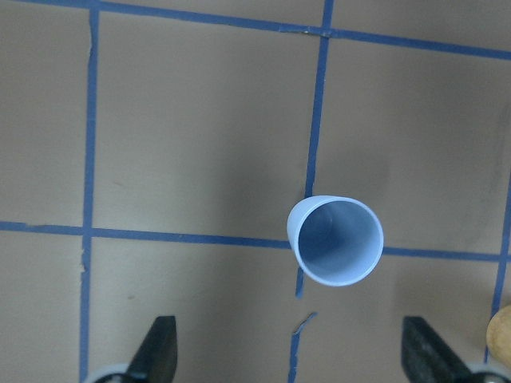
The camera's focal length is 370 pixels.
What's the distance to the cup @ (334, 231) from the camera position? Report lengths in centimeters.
Around 41.7 centimetres
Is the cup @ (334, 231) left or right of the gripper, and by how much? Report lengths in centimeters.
7.2 centimetres right
